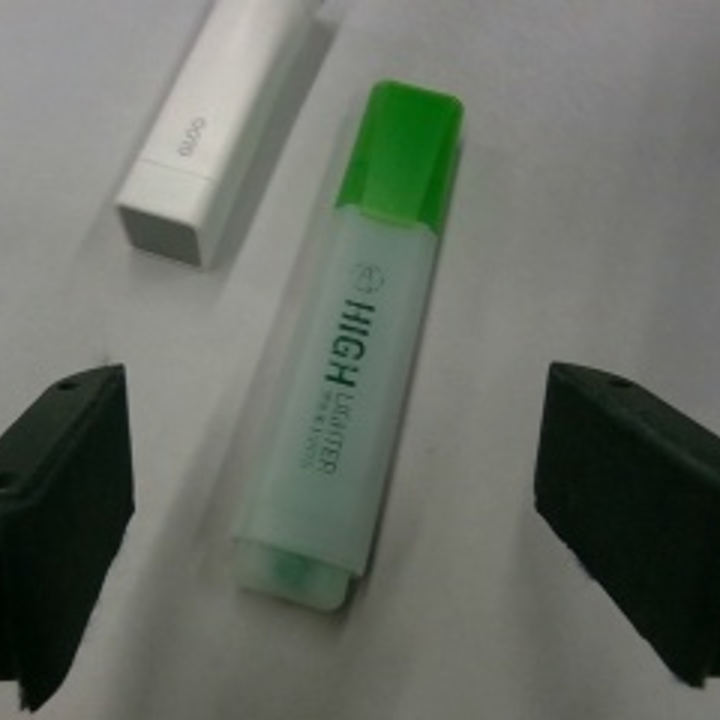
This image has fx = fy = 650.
The highlighter near (319,475) measures 24 mm across.
